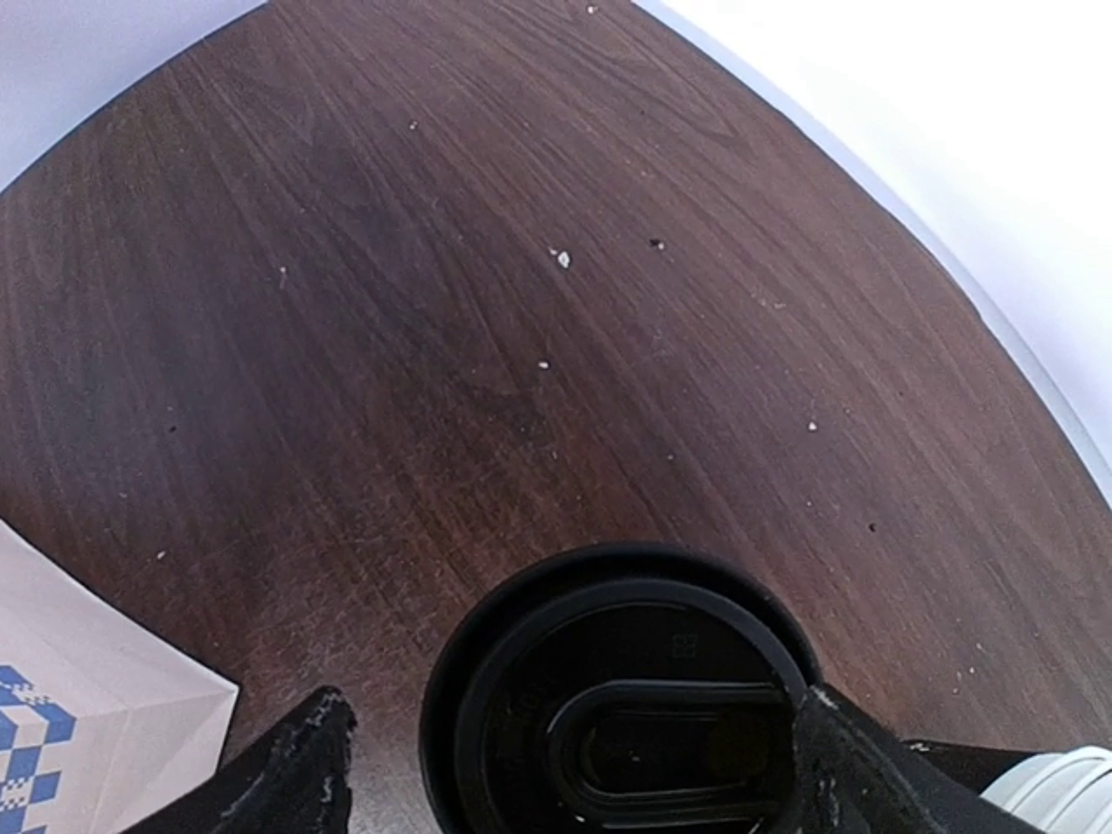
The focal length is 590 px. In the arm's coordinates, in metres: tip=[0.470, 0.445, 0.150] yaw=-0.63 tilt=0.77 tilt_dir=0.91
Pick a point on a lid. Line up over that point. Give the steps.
Lid: pixel (617, 697)
Going straight down, the gripper lands at: (572, 717)
Gap right in the image: about 0.009 m
Gap up in the image: about 0.003 m
Image right, in the arm's axes = (cos(yaw), sin(yaw)) = (cos(-0.63), sin(-0.63)) = (0.808, -0.589)
Image up, in the arm's axes = (-sin(yaw), cos(yaw)) = (0.589, 0.808)
Move = gap right * image right + gap up * image up = 0.009 * (0.808, -0.589) + 0.003 * (0.589, 0.808) = (0.009, -0.003) m
Target = tip + move = (0.470, 0.445) + (0.009, -0.003) = (0.479, 0.442) m
Length of the move = sqrt(0.009^2 + (-0.003)^2) = 0.009 m
Lined up before moving (within 0.02 m)? 0.009 < 0.02, so yes
